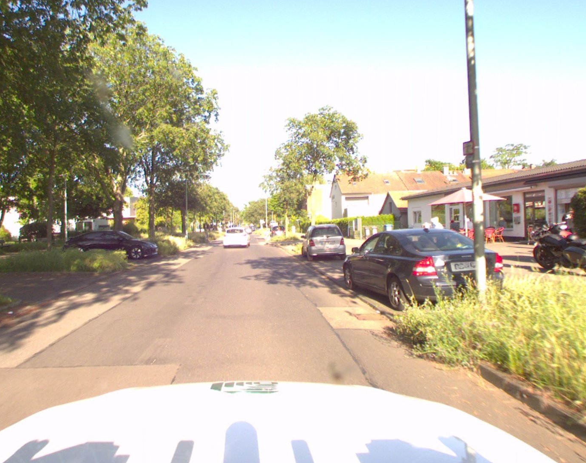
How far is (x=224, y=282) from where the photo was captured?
11.2 meters

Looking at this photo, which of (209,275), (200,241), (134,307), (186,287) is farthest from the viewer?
(200,241)

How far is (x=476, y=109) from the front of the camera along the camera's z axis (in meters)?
6.51

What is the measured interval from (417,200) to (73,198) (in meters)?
32.2

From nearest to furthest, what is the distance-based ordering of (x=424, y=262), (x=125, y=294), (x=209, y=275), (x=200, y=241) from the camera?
(x=424, y=262), (x=125, y=294), (x=209, y=275), (x=200, y=241)

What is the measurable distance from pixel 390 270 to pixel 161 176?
31.3 m

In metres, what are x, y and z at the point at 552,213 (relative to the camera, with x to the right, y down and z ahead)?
(12.02, -0.87, 21.37)

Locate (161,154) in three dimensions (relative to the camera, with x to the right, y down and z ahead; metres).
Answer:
(-10.63, -6.08, 31.79)

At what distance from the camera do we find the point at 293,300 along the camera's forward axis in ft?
28.9

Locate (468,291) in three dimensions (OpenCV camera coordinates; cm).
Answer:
(260, 88, 672)

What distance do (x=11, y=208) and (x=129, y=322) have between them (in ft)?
87.9

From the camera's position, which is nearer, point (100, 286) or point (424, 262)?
point (424, 262)

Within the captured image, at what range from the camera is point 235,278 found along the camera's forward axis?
12155mm

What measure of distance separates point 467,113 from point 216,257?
50.8 ft

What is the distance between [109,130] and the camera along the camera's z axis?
45.5 feet

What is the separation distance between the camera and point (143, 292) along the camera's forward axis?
9.66 m

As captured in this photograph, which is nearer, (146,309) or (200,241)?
(146,309)

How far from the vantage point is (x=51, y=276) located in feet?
43.2

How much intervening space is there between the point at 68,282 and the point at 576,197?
1462 centimetres

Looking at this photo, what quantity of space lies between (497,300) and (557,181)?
17.3 meters

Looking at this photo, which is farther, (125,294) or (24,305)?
(125,294)

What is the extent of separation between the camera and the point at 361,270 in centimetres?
965

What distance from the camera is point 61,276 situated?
43.7ft
